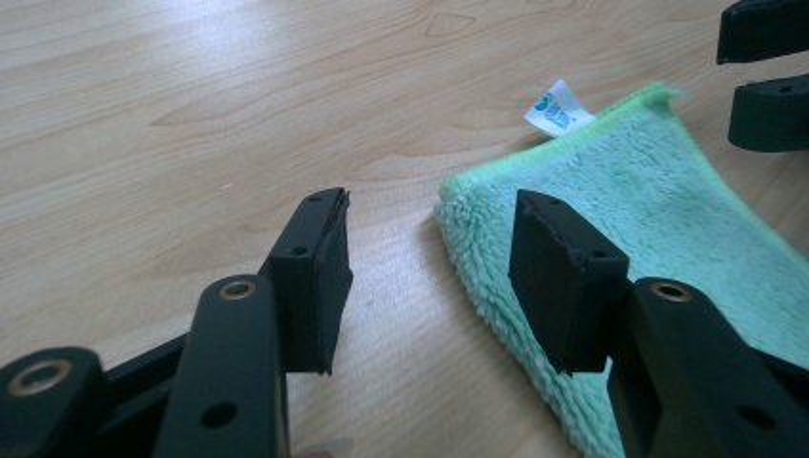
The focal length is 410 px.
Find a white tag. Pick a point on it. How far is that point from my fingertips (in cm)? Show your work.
Where the fingertips would meet: at (442, 252), depth ≈ 11.2 cm
White tag: at (558, 107), depth ≈ 16.5 cm
Ahead = object depth − fingertip depth = 16.5 − 11.2 = 5.3 cm
Right of the fingertips ≈ 5.2 cm
Down from the fingertips ≈ -5.5 cm
Total distance = √(ahead² + right² + down²) = √(5.3² + 5.2² + (-5.5)²) = 9.2 cm
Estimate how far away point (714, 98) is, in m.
0.21
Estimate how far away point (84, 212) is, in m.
0.13
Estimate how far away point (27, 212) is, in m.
0.13
